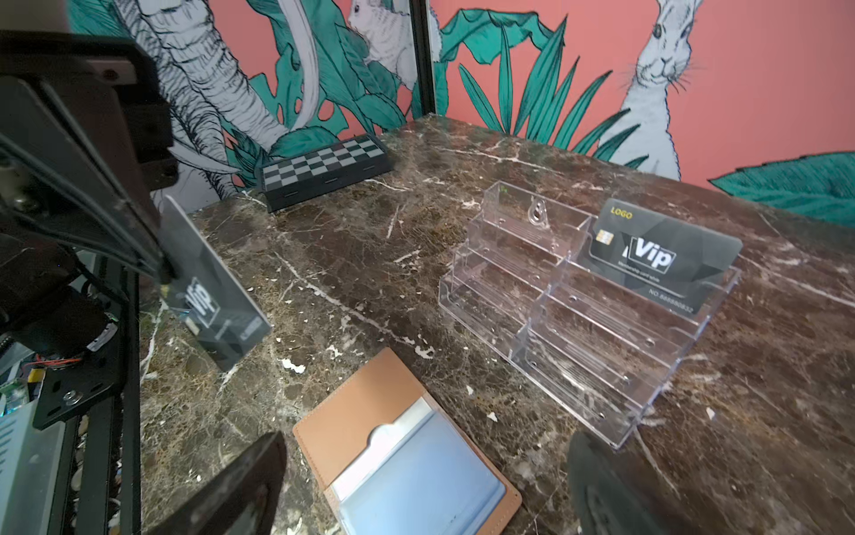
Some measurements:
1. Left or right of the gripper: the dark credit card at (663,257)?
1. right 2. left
1
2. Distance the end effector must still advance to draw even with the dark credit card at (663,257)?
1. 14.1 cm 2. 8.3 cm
1
